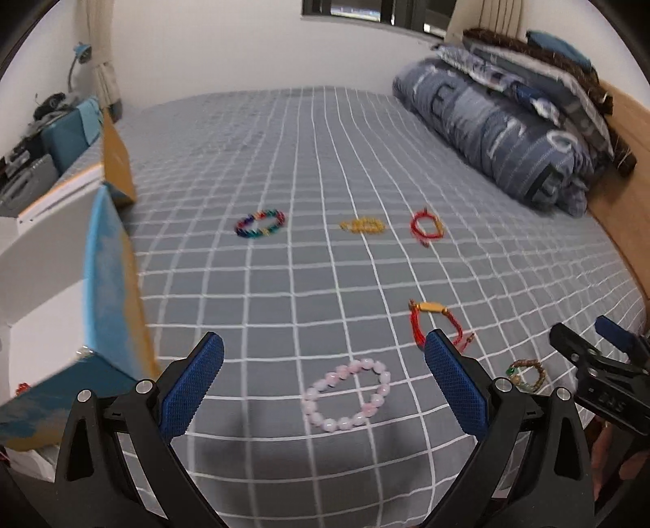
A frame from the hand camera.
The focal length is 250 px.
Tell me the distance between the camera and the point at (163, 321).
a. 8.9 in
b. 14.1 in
a

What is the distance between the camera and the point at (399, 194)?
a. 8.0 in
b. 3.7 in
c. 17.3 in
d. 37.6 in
c

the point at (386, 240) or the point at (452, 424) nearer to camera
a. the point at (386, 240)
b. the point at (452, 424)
b

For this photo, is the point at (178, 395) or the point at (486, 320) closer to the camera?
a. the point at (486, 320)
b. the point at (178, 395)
b

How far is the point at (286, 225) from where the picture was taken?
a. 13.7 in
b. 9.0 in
a

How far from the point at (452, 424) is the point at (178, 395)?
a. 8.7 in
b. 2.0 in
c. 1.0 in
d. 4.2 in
a

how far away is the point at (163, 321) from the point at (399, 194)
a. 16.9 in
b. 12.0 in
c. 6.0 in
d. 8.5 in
a

